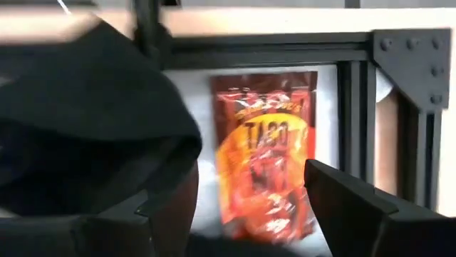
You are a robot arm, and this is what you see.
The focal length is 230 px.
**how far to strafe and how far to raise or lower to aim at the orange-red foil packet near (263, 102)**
right by 0.014m, then up by 0.012m

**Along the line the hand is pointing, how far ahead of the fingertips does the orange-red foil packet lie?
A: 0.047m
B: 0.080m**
B

